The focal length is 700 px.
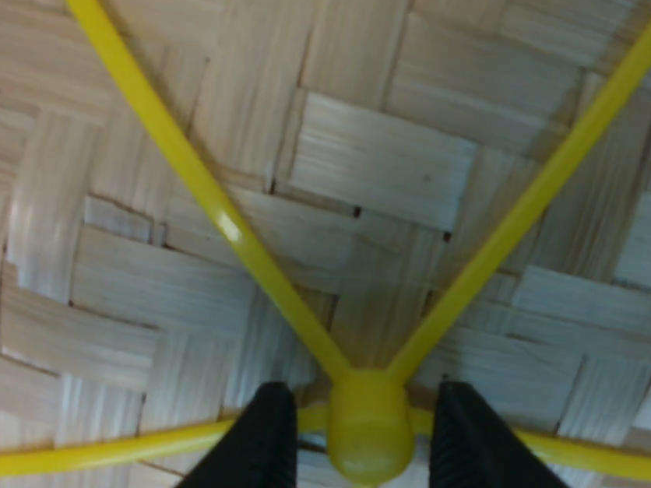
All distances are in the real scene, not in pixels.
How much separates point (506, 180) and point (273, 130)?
3.7 cm

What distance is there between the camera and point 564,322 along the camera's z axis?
0.12 m

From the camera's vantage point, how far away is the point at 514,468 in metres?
0.09

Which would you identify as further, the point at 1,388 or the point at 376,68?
the point at 1,388

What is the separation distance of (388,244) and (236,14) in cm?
4.2

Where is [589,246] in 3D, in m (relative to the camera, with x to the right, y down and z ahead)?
(0.043, 0.000, 0.113)

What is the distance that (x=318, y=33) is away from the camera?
10.6 cm

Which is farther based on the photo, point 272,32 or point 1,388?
point 1,388

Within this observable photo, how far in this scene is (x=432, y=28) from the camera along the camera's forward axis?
106 millimetres

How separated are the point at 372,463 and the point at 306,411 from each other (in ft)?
0.05

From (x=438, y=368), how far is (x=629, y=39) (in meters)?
0.06

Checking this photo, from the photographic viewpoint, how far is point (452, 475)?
100mm

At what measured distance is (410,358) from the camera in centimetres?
11.2

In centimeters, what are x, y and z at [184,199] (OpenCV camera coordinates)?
(-2.2, -0.7, 11.1)

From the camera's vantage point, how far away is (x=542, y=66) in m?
0.11

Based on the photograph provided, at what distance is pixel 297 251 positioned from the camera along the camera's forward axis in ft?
0.36

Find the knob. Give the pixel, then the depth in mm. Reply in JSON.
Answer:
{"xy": [370, 431], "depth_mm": 106}
